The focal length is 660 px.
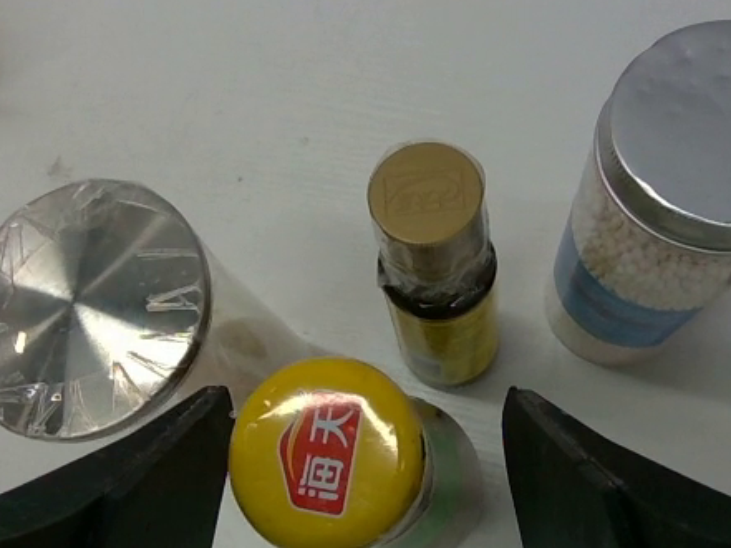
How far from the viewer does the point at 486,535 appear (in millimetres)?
265

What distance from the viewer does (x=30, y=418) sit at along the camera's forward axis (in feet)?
0.506

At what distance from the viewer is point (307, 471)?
0.100 meters

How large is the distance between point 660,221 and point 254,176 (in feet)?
0.750

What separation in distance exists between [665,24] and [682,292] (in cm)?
20.6

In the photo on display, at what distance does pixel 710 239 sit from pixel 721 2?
242 millimetres

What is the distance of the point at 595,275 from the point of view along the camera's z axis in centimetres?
20.6

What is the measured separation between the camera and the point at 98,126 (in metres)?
0.369

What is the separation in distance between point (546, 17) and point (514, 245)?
130 millimetres

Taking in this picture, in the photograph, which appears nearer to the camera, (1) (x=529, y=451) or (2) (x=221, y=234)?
(1) (x=529, y=451)

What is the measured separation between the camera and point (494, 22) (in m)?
0.350

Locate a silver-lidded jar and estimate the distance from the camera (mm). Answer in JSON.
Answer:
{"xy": [80, 308], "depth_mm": 159}

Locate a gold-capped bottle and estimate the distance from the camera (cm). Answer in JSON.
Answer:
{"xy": [430, 257], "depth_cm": 15.9}

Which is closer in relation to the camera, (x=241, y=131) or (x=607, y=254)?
(x=607, y=254)

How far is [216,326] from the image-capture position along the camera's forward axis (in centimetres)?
16.1

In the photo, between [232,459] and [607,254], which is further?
[607,254]

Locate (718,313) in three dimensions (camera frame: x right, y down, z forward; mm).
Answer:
(153, 17, 281)

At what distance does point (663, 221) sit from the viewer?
15.5 cm

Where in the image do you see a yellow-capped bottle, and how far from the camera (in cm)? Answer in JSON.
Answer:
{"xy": [327, 459], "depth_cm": 10.0}

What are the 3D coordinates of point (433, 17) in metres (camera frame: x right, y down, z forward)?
(0.036, -0.138, 0.358)
